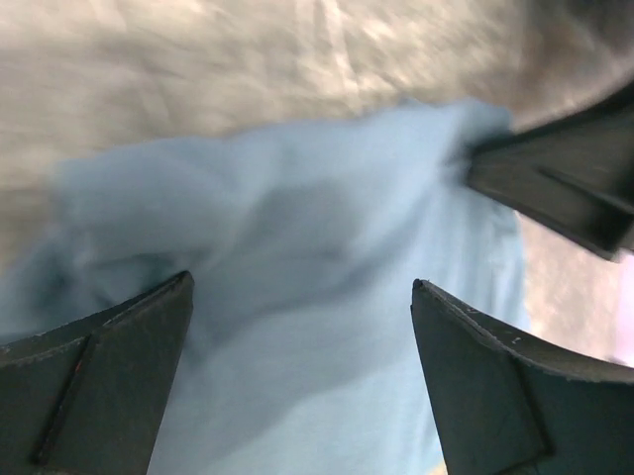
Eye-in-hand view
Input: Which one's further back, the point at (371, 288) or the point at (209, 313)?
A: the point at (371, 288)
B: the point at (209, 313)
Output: A: the point at (371, 288)
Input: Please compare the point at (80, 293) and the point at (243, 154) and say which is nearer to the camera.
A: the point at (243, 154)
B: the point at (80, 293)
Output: B: the point at (80, 293)
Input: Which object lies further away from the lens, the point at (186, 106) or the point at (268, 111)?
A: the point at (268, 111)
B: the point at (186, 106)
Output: A: the point at (268, 111)
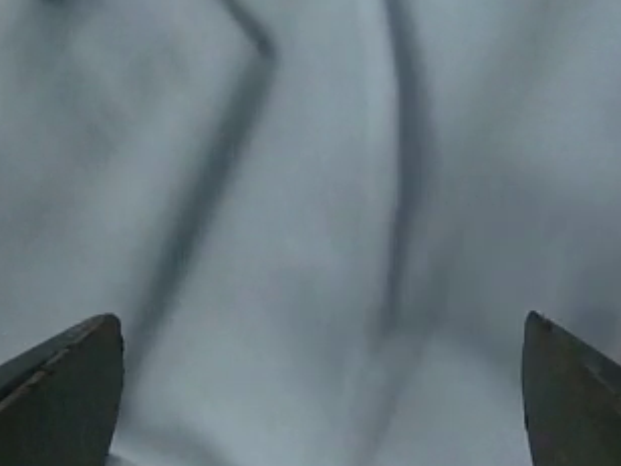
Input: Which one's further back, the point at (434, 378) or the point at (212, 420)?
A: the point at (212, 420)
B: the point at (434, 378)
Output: A: the point at (212, 420)
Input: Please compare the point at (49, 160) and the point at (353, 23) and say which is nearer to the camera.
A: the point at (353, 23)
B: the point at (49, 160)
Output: A: the point at (353, 23)
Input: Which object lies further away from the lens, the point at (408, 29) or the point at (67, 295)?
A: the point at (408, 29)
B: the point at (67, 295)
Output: B: the point at (67, 295)
